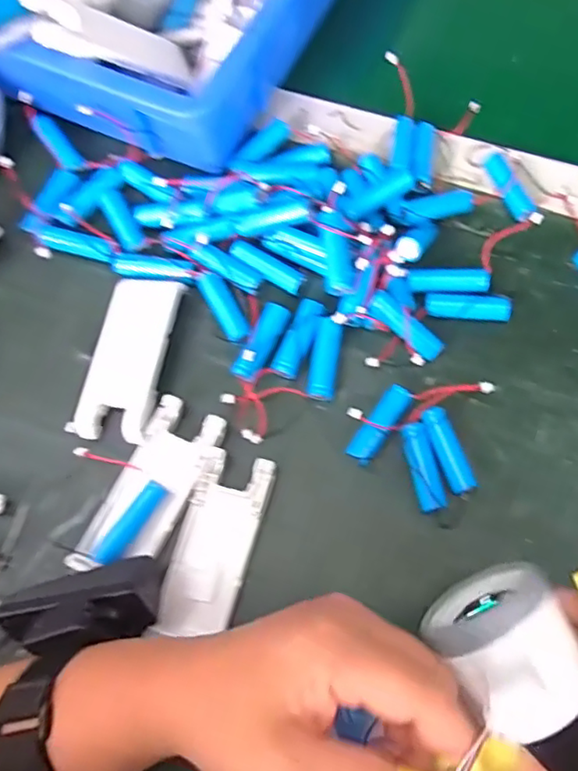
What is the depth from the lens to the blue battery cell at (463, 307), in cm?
37.3
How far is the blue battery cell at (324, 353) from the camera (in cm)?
36.3
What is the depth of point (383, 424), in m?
0.340
